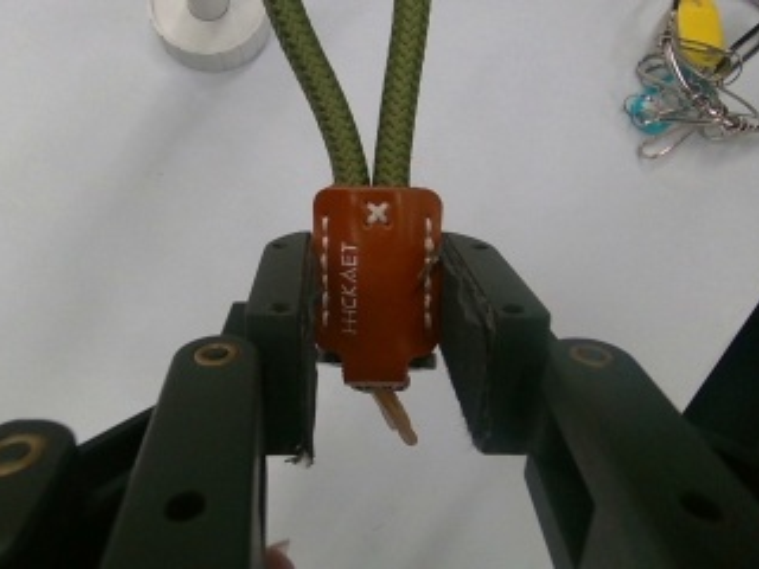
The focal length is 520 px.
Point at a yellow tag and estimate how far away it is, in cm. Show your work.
Position in the image: (708, 39)
Edges: (679, 34), (722, 34)
Size in the image = 722 − 679 = 43 px
Actual size ≈ 2.3 cm
Distance from the camera = focal length × actual size ÷ size in the image = 520 × 2.3 ÷ 43 = 27.8 cm
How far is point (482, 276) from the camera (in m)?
0.09
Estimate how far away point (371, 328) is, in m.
0.10
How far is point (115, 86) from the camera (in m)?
0.26
